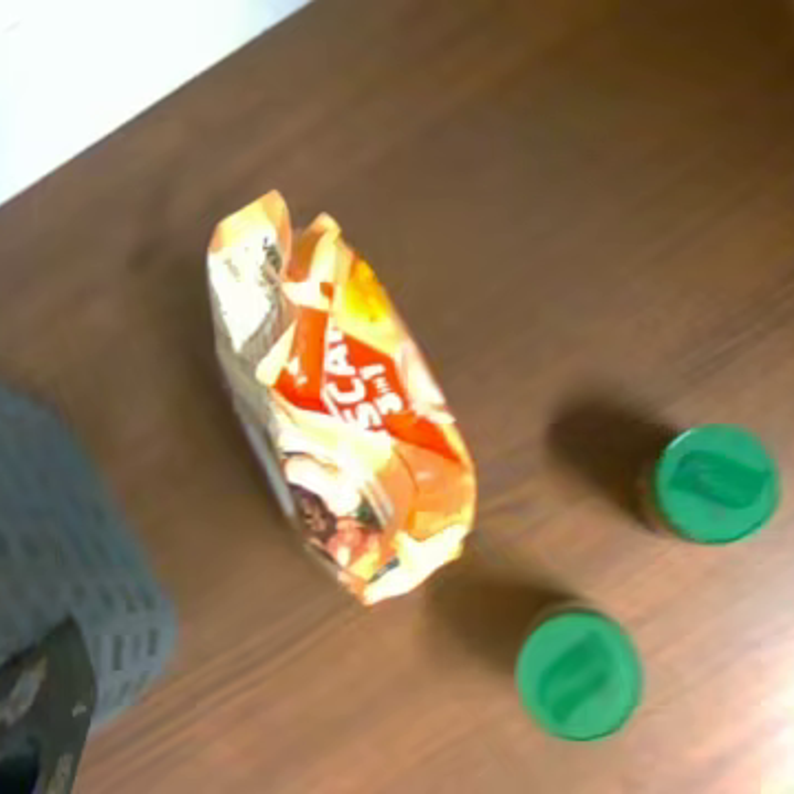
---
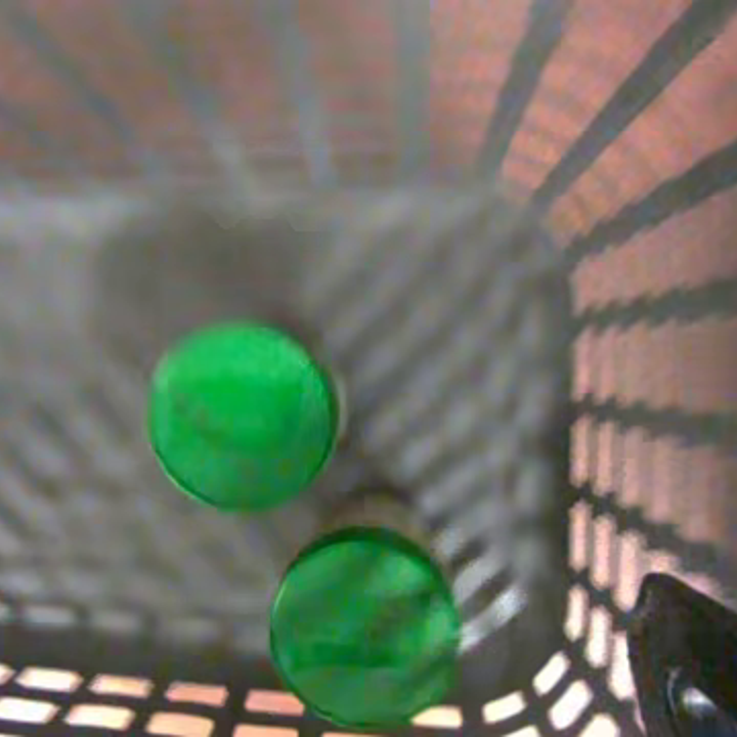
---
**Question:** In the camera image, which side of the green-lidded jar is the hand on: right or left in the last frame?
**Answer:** right

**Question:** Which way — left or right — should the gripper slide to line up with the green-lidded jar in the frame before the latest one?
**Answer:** right

